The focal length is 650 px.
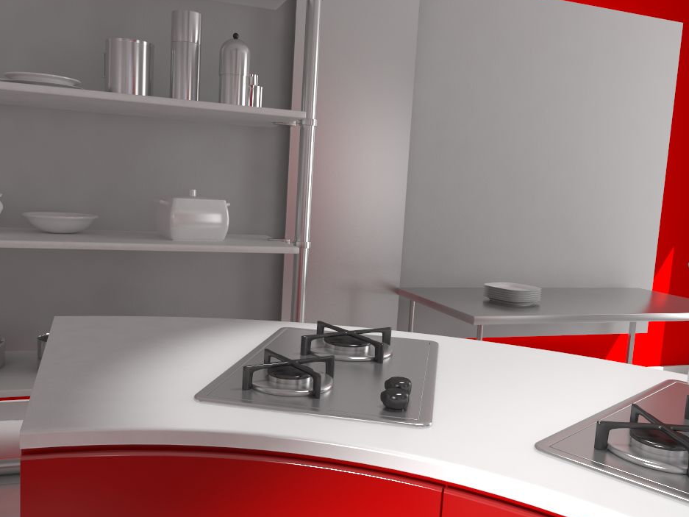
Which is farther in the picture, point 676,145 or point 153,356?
point 676,145

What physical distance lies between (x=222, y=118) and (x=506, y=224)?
1660mm

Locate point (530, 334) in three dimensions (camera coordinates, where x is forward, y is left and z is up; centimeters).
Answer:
(364, -103, -42)

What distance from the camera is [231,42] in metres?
2.39

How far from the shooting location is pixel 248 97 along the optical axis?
96.9 inches

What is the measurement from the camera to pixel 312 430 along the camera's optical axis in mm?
743

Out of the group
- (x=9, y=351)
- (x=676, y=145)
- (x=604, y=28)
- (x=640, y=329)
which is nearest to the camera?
(x=9, y=351)

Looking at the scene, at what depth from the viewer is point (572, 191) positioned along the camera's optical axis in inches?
143

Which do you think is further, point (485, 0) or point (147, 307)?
point (485, 0)

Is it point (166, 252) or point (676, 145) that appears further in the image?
point (676, 145)

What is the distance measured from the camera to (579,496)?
62cm

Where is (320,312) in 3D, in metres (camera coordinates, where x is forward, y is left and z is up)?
(3.10, 0.11, -0.26)

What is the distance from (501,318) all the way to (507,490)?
205 cm

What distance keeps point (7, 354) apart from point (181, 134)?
1.16 meters

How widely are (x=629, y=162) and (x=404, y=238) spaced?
147cm

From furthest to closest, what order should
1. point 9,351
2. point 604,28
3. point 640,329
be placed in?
point 640,329 → point 604,28 → point 9,351

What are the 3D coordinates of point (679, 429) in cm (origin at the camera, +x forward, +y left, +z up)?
(72, -37, -19)

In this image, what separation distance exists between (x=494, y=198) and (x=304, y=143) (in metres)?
1.23

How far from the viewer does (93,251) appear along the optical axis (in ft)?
9.11

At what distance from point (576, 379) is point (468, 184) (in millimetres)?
2440

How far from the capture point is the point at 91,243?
2.23m

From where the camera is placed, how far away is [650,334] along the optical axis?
435 centimetres

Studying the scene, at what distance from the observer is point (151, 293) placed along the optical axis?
2.88 m
